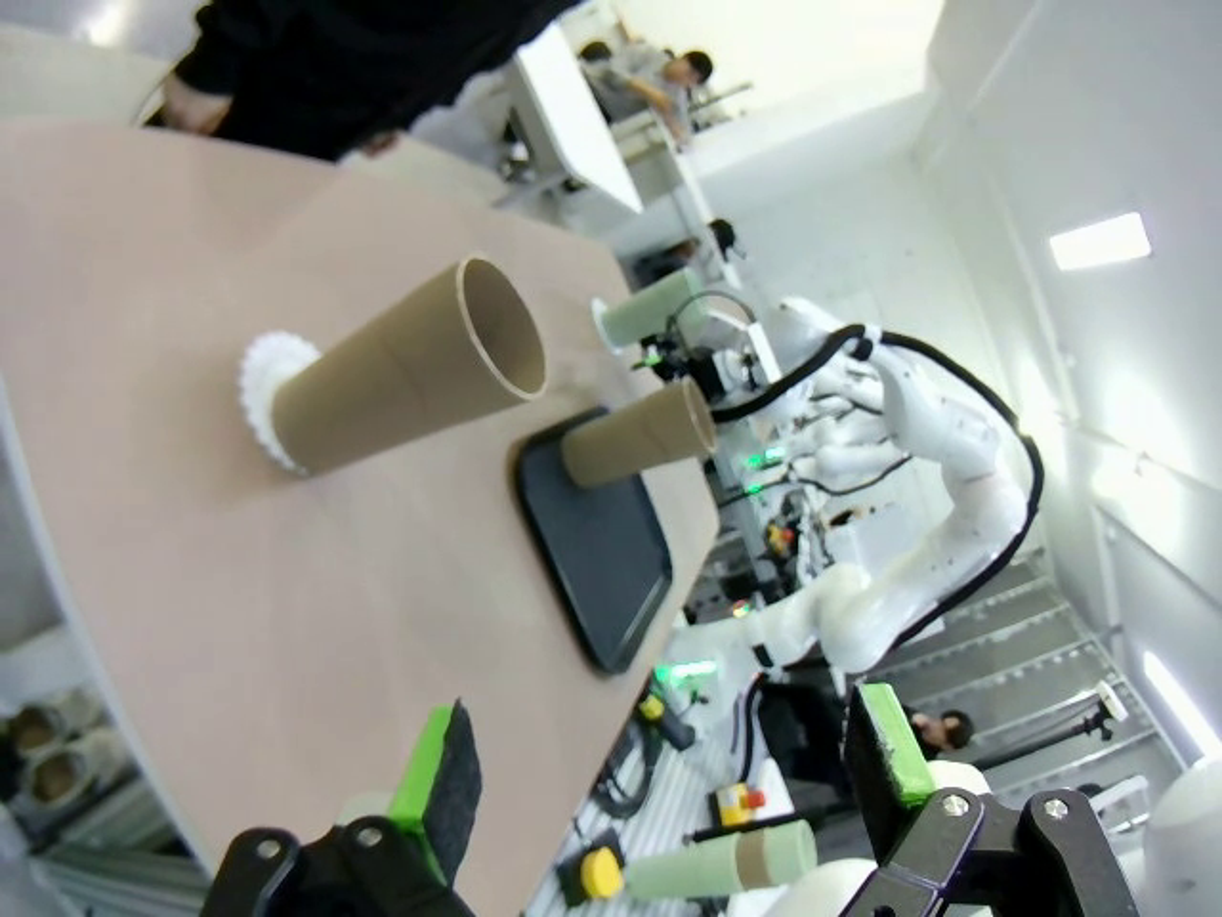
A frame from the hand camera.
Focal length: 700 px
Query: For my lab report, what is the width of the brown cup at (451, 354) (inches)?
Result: Close to 2.8 in.
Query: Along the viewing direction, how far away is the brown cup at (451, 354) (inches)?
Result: That's 13.3 in.
